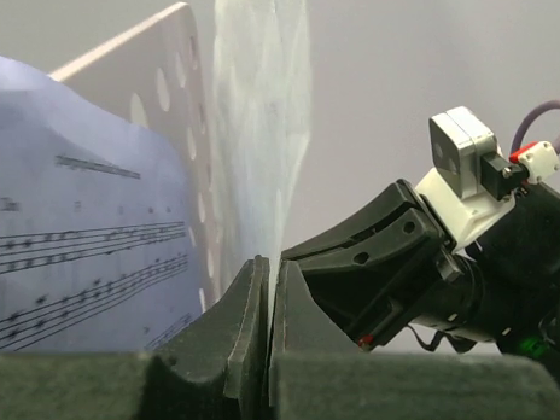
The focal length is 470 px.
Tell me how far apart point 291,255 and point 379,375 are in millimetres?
262

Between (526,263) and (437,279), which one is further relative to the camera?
(526,263)

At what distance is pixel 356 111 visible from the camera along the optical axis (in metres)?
0.860

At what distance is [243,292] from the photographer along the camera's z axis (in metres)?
0.112

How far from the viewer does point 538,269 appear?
0.993ft

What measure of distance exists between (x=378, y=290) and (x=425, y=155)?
0.582 meters

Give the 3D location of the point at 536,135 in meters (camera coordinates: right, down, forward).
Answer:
(0.381, -0.110, 0.687)

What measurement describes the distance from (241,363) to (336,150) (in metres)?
0.851

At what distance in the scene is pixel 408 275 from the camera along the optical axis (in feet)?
0.903

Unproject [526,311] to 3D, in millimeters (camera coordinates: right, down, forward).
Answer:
(170, 70, 318)

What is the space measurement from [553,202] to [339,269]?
15.0 centimetres

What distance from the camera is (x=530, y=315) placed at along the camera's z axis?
1.041 ft

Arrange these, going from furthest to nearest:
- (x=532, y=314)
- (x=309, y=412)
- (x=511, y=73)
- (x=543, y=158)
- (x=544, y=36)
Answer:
(x=511, y=73)
(x=544, y=36)
(x=532, y=314)
(x=543, y=158)
(x=309, y=412)

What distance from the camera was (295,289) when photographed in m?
0.114

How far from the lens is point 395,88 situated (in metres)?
0.805

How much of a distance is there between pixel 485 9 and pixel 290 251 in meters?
0.582

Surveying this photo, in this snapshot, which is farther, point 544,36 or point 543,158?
point 544,36

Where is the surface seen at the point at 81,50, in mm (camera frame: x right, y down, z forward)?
(-256, -206, 616)

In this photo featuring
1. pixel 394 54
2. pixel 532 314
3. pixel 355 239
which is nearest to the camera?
pixel 355 239

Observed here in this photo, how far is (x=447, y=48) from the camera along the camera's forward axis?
0.734m

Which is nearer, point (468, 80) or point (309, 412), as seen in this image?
point (309, 412)

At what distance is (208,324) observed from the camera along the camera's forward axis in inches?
3.63

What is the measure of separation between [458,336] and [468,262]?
0.083 m
